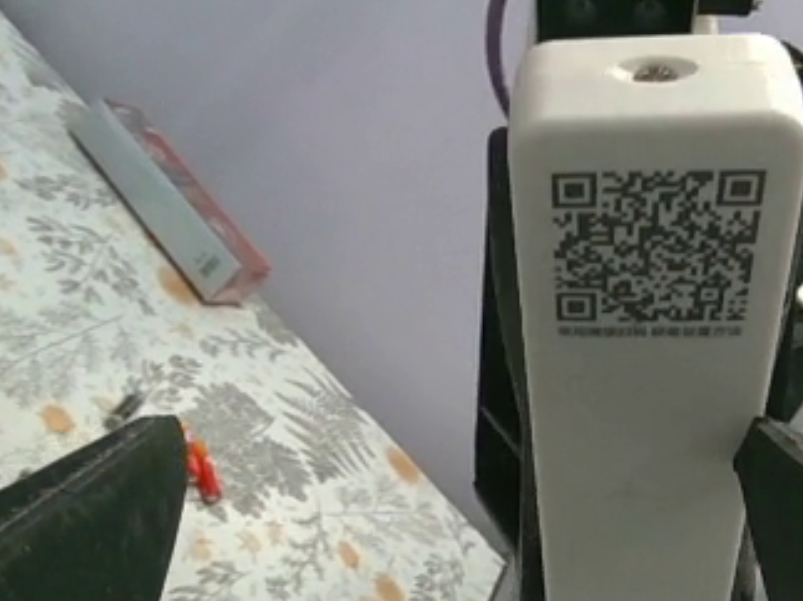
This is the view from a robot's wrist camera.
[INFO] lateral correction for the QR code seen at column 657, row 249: right
